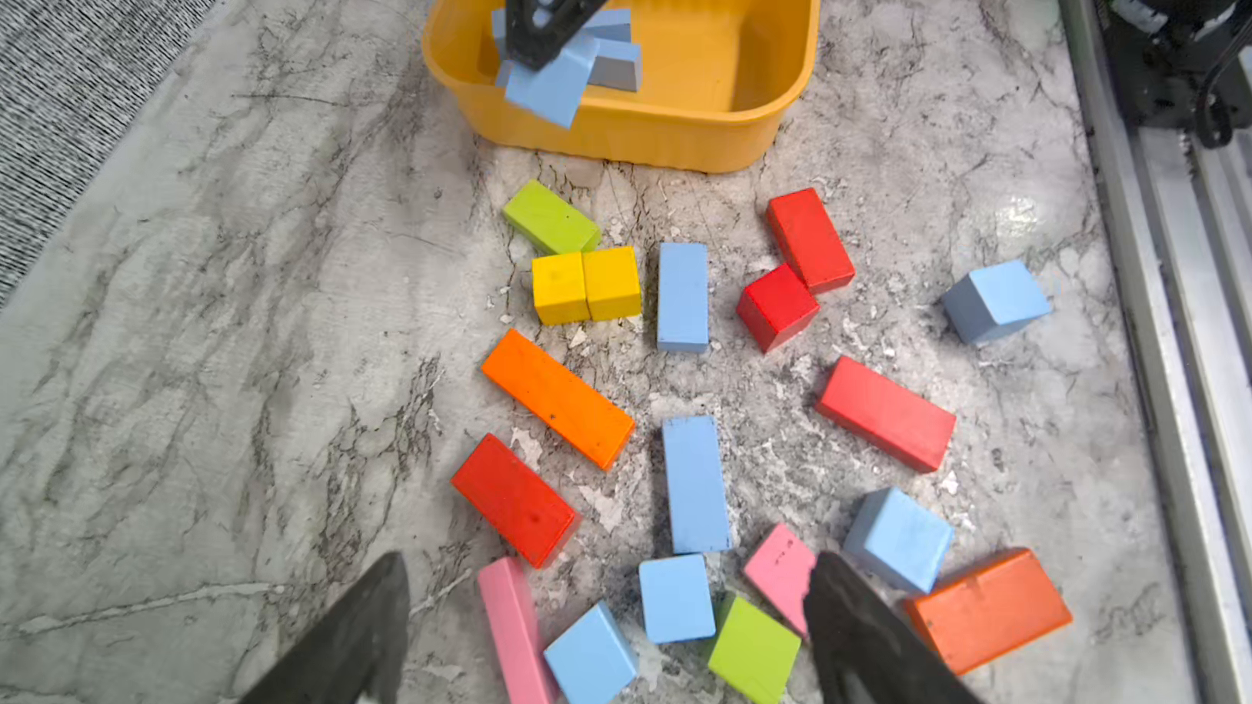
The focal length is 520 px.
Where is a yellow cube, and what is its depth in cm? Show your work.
Position in the image: (614, 292)
Opposite edges: (606, 250), (617, 317)
Size in pixels = sqrt((617 - 606)^2 + (317 - 250)^2) = 68 px
Physical size: about 3.7 cm
Distance from the camera = focal length * physical size / size in pixels = 520 * 3.7 / 68 = 28.3 cm
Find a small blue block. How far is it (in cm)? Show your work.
Position in the image: (594, 662)
Opposite edges: (558, 683), (627, 643)
Size in pixels = sqrt((627 - 558)^2 + (683 - 643)^2) = 80 px
Physical size: about 3.2 cm
Distance from the camera = focal length * physical size / size in pixels = 520 * 3.2 / 80 = 20.8 cm
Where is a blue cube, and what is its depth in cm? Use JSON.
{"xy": [993, 302], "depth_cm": 26.0}
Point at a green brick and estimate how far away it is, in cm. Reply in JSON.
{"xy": [558, 228], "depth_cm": 31.5}
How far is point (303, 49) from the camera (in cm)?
42.2
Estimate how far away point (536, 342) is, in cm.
30.3
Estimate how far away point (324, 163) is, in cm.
37.1
